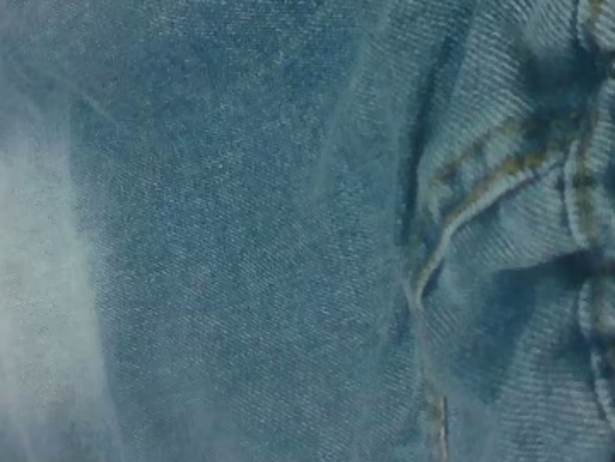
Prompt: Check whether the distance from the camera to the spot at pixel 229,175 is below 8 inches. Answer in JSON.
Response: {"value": false}

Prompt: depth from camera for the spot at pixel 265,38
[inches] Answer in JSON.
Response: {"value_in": 10.3}

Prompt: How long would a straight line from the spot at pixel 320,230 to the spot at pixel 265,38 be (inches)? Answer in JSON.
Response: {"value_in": 2.0}

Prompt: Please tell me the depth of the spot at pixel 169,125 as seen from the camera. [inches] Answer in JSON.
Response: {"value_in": 11.7}

